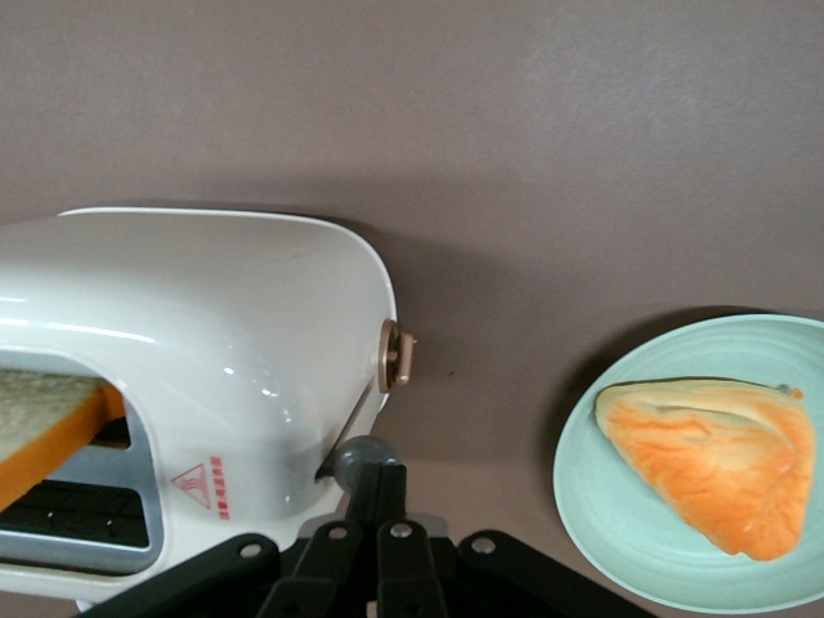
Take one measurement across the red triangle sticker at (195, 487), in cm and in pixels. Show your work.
Real size ≈ 1.4 cm
Edge pixels: (186, 470), (205, 507)
Size in pixels = √((205 - 186)² + (507 - 470)²) = 42 px
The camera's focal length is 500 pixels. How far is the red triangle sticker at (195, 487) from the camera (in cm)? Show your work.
Depth = focal length · real size / size in pixels = 500 · 1.4 / 42 = 16.7 cm
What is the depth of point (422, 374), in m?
0.31
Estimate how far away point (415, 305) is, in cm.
29.9
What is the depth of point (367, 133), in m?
0.27
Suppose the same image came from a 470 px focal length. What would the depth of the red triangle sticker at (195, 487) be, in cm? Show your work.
Depth = focal length · real size / size in pixels = 470 · 1.4 / 42 = 15.7 cm
